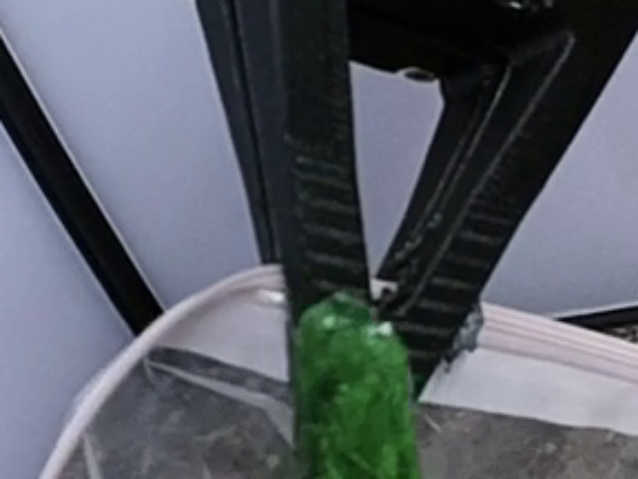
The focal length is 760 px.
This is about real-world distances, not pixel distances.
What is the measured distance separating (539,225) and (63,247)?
44.4cm

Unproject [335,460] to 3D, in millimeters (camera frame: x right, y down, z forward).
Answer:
(2, 27, 92)

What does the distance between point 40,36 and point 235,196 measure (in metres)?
0.23

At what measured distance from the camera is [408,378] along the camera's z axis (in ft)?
0.33

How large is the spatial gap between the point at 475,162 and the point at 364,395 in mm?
38

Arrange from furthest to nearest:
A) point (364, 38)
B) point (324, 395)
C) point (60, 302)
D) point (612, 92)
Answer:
point (60, 302) → point (612, 92) → point (364, 38) → point (324, 395)

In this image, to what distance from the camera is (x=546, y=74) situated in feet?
0.35

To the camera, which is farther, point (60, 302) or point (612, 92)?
point (60, 302)

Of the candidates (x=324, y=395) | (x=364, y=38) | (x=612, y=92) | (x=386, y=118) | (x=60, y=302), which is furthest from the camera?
(x=60, y=302)

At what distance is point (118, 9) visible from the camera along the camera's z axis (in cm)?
58.4

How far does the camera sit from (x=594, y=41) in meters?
0.10

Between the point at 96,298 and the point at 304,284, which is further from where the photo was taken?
the point at 96,298

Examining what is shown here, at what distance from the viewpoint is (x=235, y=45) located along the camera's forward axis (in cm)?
11.2

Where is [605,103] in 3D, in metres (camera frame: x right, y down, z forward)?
(0.196, -0.088, 0.487)

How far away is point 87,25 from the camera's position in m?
0.60

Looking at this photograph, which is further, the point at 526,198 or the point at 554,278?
the point at 554,278

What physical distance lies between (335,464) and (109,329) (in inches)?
27.40

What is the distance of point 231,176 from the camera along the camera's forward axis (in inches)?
25.32

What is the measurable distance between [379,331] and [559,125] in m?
0.04

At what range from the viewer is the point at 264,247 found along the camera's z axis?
107mm

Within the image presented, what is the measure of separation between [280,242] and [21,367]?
0.62 m

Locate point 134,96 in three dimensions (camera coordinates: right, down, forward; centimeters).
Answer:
(-15.9, -12.1, 63.1)

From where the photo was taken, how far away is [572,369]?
0.12 meters
